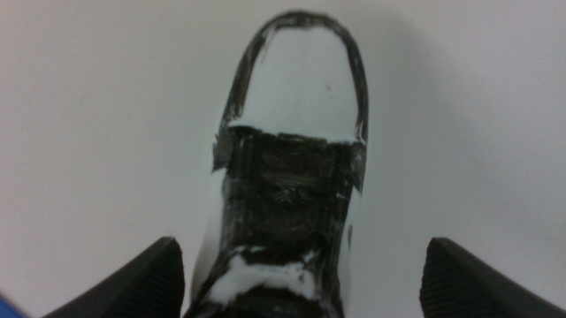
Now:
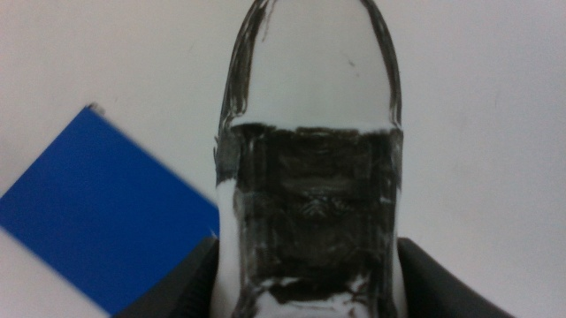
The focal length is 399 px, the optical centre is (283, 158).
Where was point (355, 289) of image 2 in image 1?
on the gripper
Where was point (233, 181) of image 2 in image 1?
on the gripper
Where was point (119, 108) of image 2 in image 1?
out of view
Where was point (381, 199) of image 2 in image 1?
moved
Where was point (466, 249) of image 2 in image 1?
out of view
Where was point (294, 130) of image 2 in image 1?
moved
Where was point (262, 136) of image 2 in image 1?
moved
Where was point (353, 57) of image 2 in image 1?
moved
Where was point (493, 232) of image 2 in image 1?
out of view
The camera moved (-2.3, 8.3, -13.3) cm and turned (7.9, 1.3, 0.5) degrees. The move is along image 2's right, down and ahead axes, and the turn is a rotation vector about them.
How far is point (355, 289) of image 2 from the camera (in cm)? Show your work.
Match in image 1: it moves with the camera, so can't triangulate
Depth ≈ 8.0 cm
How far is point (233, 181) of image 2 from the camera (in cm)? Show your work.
Match in image 1: it moves with the camera, so can't triangulate
Depth ≈ 9.0 cm
